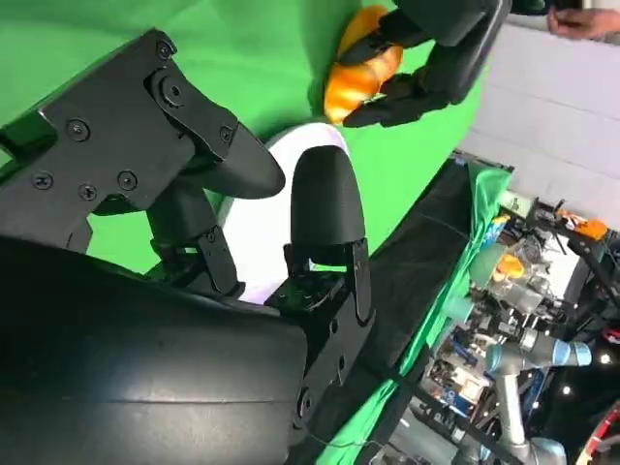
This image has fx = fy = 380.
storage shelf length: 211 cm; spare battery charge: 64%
Q1. Measure the straight-line distance from the bread at (363, 68) to the spot at (450, 56). (Unit: cm)
A1. 9.4

Q2. Does the bread at (363, 68) fall at a range of less than 80 cm from the camera? Answer yes or no.
A2. Yes

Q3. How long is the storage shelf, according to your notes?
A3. 211 cm

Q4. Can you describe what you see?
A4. Black robotic grippers are working over a green-covered table with a white plate and a croissant-like item, with a cluttered area and a grey robot arm in the background.

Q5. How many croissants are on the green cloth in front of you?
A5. One

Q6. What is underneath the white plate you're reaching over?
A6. The white plate is on a green cloth.

